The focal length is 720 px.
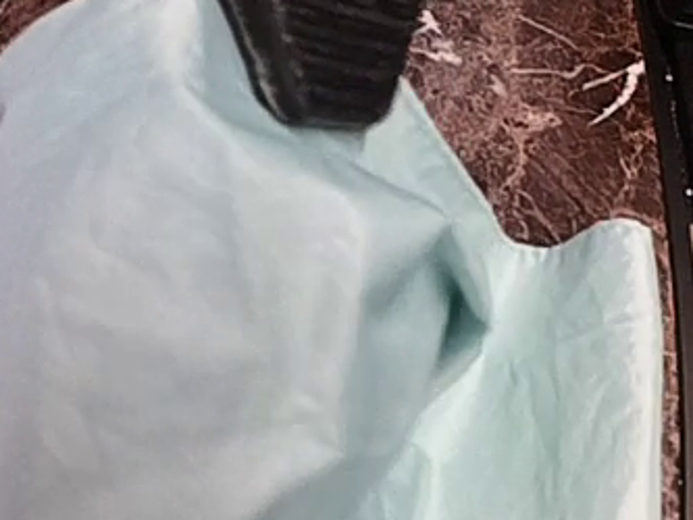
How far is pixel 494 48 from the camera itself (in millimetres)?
332

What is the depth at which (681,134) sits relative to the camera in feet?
1.007

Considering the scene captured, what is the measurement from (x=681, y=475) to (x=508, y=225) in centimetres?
11.6

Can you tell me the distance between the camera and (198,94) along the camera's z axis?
6.4 cm

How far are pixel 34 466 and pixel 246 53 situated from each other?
0.048 m

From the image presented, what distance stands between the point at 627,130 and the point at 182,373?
29.0cm

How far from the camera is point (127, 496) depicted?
5.9cm

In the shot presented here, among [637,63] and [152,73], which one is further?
[637,63]

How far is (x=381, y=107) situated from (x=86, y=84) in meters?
0.034

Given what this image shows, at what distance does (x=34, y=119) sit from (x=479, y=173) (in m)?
0.241

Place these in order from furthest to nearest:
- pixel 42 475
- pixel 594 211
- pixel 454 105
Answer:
pixel 454 105 > pixel 594 211 > pixel 42 475

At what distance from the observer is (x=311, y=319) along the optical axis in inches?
2.37

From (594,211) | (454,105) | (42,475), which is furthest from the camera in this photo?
(454,105)

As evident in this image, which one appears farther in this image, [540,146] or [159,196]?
[540,146]

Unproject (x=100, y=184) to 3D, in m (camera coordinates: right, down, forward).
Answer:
(-0.022, -0.007, 0.061)

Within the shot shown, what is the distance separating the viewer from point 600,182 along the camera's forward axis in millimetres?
287

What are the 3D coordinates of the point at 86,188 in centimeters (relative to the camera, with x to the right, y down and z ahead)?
(-2.3, -0.7, 6.1)

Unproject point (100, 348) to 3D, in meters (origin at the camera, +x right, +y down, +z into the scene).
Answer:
(-0.021, 0.007, 0.059)

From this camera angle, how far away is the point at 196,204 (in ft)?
0.201

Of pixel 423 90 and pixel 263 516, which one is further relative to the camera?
pixel 423 90

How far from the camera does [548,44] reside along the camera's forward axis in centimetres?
33.3

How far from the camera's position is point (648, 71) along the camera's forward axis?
0.323 meters
